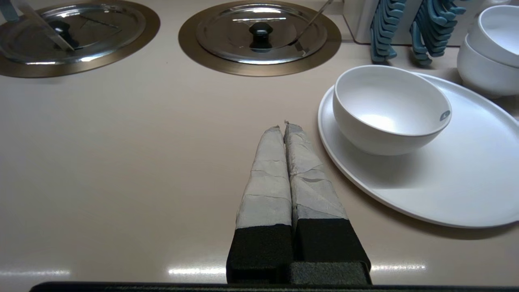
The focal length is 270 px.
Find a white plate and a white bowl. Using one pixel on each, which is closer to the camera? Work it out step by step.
White plate: pixel (466, 178), depth ≈ 28.8 cm
White bowl: pixel (389, 105), depth ≈ 32.3 cm
Depths: 28.8 < 32.3
Closer: white plate
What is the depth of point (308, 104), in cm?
37.5
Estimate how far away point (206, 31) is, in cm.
50.8
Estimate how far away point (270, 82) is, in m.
0.408
